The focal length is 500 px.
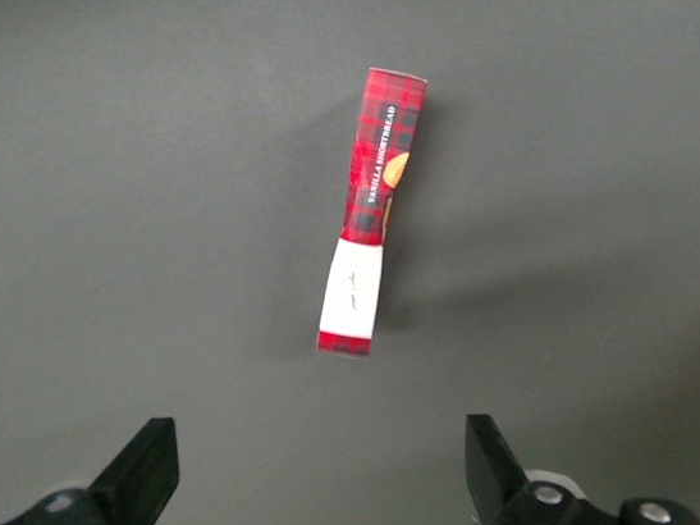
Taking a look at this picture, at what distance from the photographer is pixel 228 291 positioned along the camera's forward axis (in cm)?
47.9

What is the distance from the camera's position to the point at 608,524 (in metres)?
0.10

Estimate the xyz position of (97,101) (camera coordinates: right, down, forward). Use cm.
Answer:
(-22.5, -14.3, 44.2)

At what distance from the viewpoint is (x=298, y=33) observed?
16.70 inches

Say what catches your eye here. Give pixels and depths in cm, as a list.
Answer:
- box (369, 210): 35.0 cm

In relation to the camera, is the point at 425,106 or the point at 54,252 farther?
the point at 54,252

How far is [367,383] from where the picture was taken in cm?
49.7

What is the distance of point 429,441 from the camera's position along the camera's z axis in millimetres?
510

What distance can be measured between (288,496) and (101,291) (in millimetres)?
286

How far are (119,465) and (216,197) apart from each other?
1.189ft

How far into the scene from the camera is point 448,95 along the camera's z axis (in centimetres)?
43.2

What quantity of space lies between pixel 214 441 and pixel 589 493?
1.302ft

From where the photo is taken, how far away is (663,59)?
0.42 metres

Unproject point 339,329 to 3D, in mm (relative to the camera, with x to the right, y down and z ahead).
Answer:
(-8, 51, 378)

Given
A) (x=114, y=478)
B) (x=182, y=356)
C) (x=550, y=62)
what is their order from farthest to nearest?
(x=182, y=356) → (x=550, y=62) → (x=114, y=478)

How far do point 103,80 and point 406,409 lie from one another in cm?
41.9

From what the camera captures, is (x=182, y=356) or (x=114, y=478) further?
(x=182, y=356)

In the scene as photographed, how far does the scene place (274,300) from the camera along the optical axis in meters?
0.48
